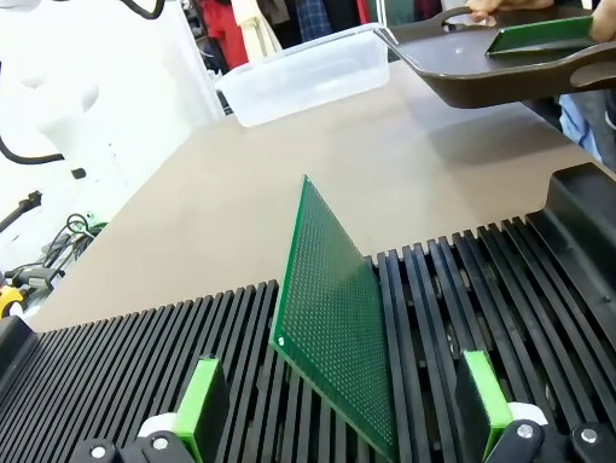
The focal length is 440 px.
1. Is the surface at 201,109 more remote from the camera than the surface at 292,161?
yes
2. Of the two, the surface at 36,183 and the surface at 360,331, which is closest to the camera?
the surface at 360,331
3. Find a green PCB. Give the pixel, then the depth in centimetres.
335,318, 16.5 centimetres
